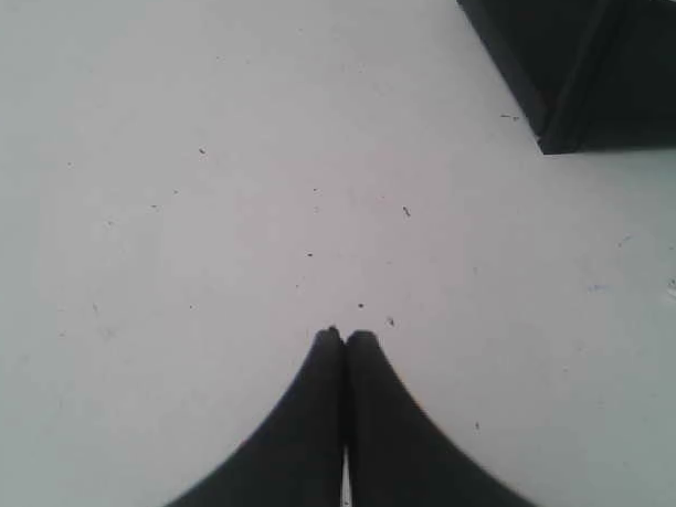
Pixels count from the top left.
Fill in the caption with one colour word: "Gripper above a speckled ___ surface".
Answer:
White
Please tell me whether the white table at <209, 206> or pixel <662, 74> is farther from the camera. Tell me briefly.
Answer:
Pixel <662, 74>, it's more distant.
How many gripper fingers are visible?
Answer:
Two gripper fingers are visible.
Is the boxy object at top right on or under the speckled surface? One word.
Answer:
On
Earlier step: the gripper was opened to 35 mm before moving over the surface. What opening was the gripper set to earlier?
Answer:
The gripper was opened to 35 mm.
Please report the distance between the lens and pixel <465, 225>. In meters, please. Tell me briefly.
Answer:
Around 0.338 m.
